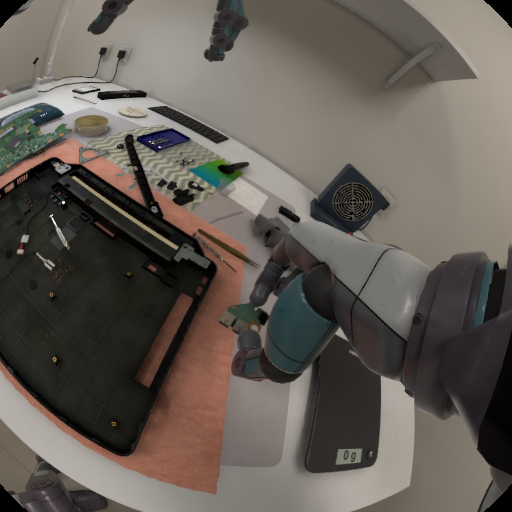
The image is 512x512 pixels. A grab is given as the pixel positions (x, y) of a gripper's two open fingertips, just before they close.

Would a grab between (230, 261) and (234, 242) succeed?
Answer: Yes

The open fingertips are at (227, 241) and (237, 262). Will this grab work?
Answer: No

